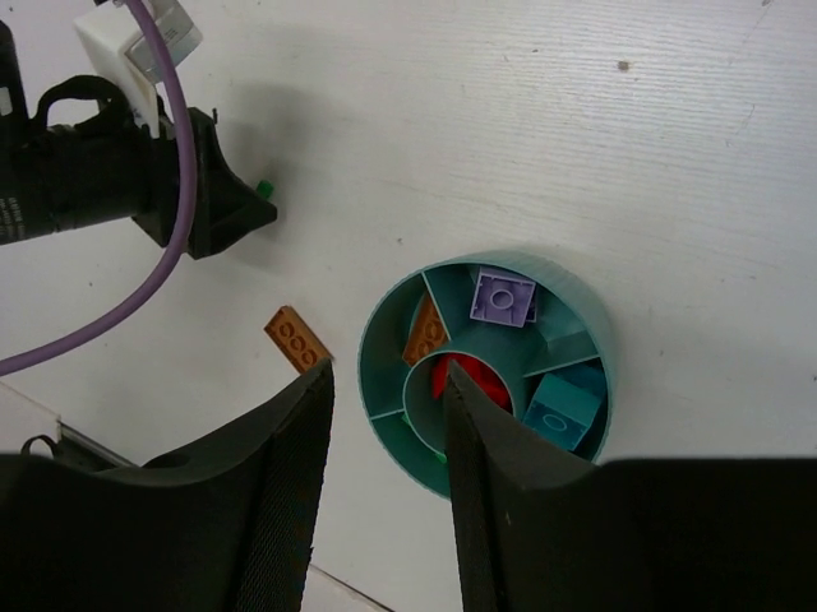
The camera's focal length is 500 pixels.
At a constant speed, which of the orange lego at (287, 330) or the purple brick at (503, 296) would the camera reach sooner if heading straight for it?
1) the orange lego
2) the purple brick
2)
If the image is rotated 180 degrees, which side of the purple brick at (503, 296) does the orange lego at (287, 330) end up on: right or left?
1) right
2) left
1)
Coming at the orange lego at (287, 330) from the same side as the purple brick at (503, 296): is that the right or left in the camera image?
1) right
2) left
1)
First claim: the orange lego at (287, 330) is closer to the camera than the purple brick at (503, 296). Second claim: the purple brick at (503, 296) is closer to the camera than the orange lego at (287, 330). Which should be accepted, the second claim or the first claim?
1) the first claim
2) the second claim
2)
